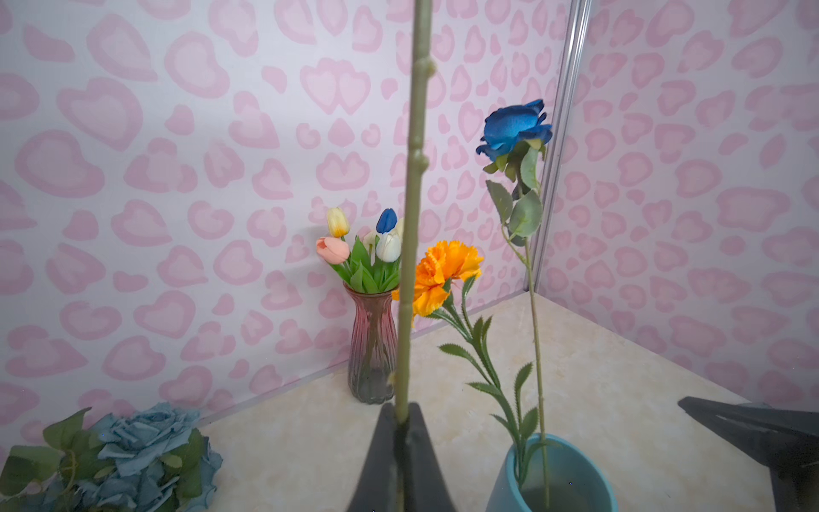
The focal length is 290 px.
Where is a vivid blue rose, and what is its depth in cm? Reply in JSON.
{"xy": [513, 123], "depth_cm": 27.3}
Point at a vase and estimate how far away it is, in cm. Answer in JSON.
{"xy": [371, 365], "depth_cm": 50.4}
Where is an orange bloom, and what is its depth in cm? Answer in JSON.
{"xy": [450, 260], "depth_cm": 21.8}
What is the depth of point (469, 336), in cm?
22.5
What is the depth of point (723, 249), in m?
0.568
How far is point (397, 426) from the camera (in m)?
0.083
